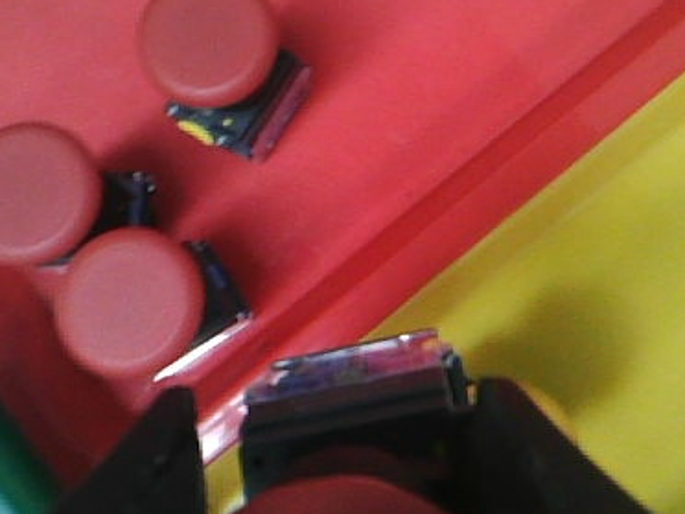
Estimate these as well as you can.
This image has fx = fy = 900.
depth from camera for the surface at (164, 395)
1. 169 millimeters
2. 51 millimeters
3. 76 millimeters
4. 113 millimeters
4
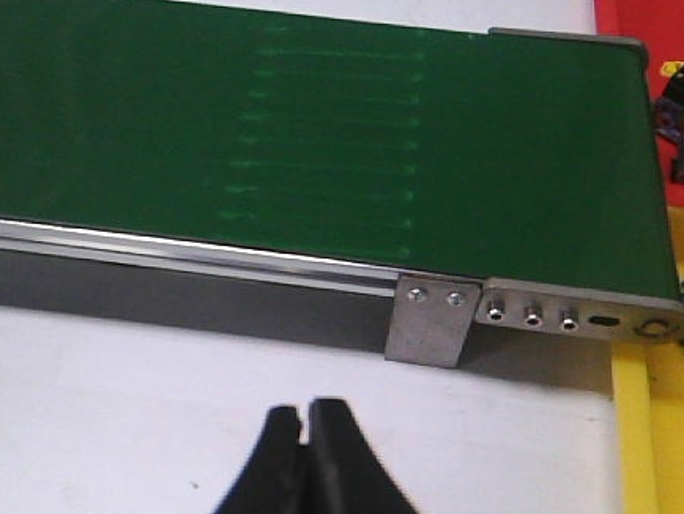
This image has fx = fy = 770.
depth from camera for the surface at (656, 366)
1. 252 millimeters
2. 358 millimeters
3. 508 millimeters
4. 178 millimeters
2
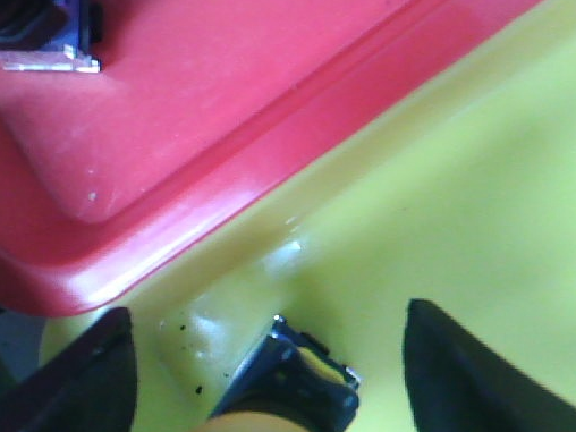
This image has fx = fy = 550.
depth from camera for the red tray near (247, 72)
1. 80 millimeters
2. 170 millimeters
2
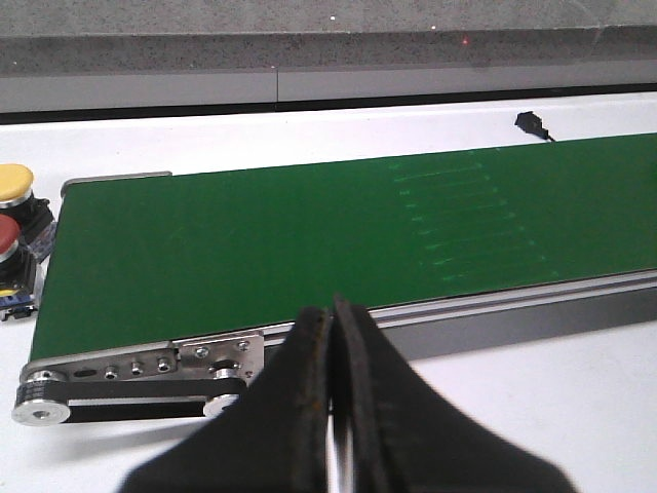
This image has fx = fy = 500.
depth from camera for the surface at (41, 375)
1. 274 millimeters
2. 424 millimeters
1
